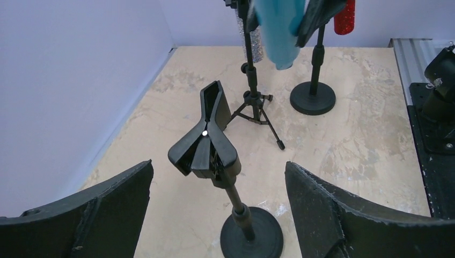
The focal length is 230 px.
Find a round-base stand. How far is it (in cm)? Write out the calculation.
Pixel: (313, 105)
Edge pixels: (290, 98), (335, 98)
Size in pixels = 335 - 290 = 45 px
Physical size ≈ 10.8 cm
Distance from the camera = focal length · physical size / size in pixels = 230 · 10.8 / 45 = 55.2 cm
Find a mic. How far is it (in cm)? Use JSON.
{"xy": [343, 19], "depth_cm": 45.7}
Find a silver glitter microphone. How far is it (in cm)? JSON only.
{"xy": [258, 54], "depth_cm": 46.5}
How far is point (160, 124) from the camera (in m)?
0.623
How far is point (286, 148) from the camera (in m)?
0.508
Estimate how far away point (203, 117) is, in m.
0.174
